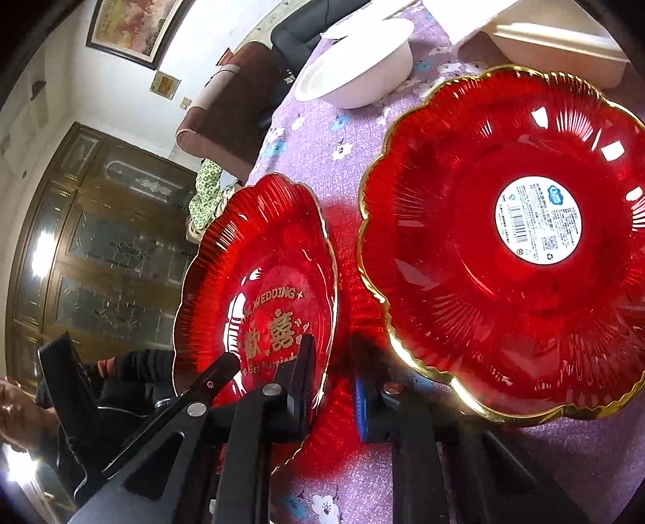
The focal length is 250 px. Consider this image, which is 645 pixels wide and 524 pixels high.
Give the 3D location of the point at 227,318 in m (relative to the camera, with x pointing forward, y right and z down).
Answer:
(0.204, -0.089, 0.036)

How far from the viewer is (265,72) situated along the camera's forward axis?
1.096 meters

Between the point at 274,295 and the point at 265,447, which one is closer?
the point at 265,447

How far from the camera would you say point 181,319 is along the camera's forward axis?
20.1cm

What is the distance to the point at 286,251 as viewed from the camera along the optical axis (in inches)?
6.77

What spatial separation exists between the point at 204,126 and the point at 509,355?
4.245ft

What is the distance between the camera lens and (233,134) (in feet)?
3.372

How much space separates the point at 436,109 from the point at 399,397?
4.87 inches

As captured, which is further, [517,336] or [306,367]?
[306,367]

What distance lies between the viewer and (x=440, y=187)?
0.096 meters

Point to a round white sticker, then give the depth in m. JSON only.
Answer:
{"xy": [538, 221], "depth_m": 0.064}

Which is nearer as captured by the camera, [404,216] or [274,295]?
[404,216]

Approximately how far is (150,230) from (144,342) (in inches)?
51.23

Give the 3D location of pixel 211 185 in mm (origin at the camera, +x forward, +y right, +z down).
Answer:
(1579, -857, -672)

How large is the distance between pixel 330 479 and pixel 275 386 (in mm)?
66

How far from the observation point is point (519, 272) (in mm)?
67

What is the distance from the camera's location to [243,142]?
1080 mm

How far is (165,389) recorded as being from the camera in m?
0.438
